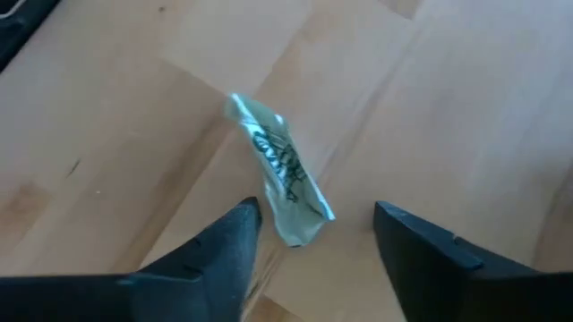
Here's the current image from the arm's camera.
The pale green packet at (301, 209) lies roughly 1.8 centimeters from the fingertips.
